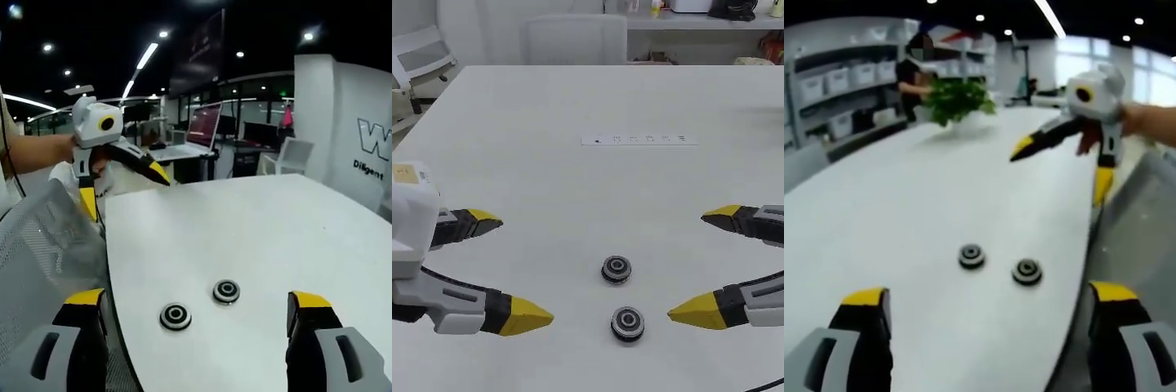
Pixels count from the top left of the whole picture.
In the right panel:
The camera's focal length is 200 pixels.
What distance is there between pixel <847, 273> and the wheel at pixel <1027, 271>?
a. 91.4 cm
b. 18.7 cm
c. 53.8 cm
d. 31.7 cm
d
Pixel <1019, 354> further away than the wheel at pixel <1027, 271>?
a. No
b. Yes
a
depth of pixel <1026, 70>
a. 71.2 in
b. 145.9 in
a
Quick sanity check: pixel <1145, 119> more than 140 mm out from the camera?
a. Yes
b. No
a
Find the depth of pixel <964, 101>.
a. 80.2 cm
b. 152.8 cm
a
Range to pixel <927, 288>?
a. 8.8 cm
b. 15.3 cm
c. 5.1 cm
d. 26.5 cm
d
